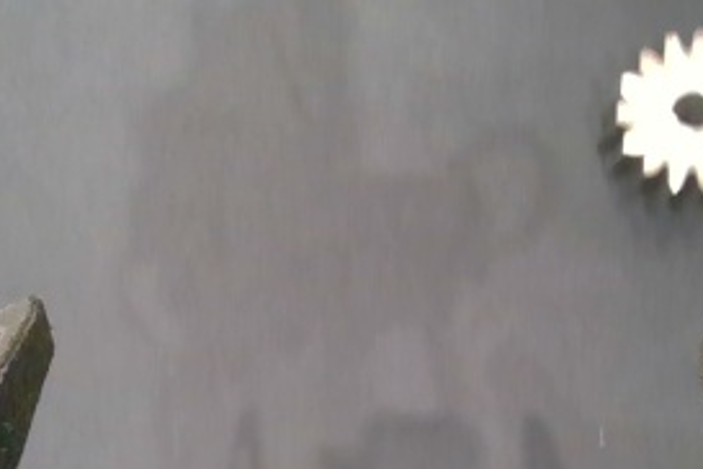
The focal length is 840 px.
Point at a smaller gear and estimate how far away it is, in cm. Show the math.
Location: (693, 112)
Edges: (693, 34), (693, 173)
Span in the image = 173 - 34 = 139 px
Actual span ≈ 4.8 cm
Depth = focal length * actual span / span in the image = 840 * 4.8 / 139 = 29.0 cm
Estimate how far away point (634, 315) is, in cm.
30.9
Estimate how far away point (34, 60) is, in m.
0.336
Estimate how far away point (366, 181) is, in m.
0.321
